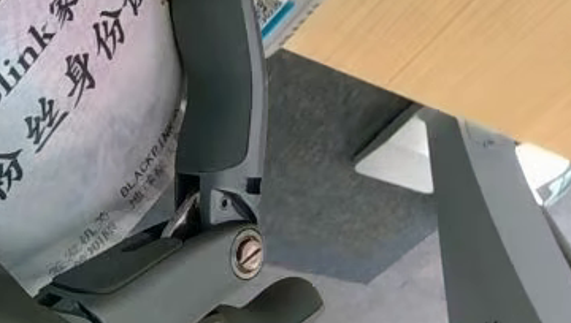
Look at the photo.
Please tell me the depth of point (x=386, y=154) as seen from the camera. 1630 mm
Point (x=349, y=41) or point (x=513, y=95), which one's closer? point (x=349, y=41)
what is distance of point (x=482, y=285) to the camera 1375 mm
